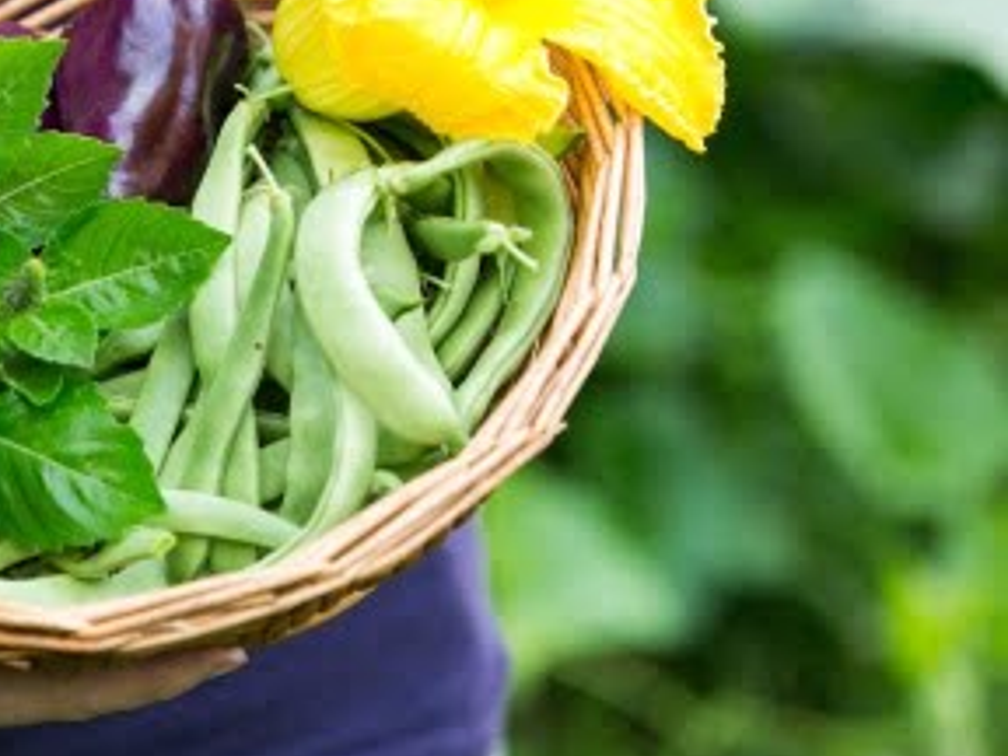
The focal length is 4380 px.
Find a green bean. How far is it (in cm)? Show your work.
Pixel: (232, 376)
Edge pixels: (173, 572), (288, 197)
Size in pixels = √((288 − 173)² + (572 − 197)²) = 392 px
True size ≈ 12.0 cm
Depth = focal length × true size / size in pixels = 4380 × 12.0 / 392 = 134.1 cm
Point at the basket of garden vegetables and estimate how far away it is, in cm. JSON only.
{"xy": [141, 225], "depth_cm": 131.3}
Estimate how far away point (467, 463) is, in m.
1.281
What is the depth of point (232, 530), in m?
1.313
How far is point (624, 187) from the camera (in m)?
1.366
